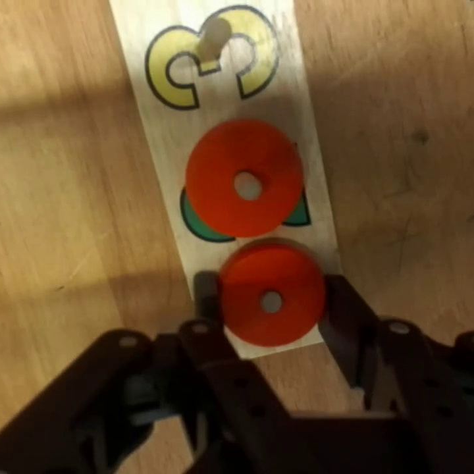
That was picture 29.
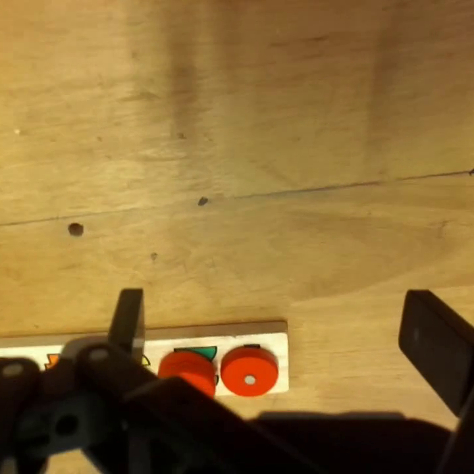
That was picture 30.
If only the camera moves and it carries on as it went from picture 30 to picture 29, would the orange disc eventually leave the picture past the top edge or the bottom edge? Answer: the top edge
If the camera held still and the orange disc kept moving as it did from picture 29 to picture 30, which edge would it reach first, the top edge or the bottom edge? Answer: the bottom edge
